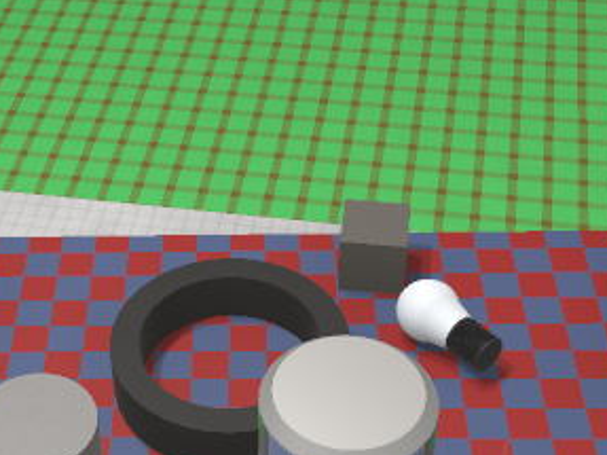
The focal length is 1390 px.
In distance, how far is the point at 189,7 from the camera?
1.964m

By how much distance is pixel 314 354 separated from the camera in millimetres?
426

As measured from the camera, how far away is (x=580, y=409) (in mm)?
590

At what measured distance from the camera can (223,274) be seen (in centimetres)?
61.2

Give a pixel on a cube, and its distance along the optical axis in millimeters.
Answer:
[373,246], 621 millimeters

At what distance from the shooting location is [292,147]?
172.6 centimetres

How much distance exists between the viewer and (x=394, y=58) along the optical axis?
6.132 feet
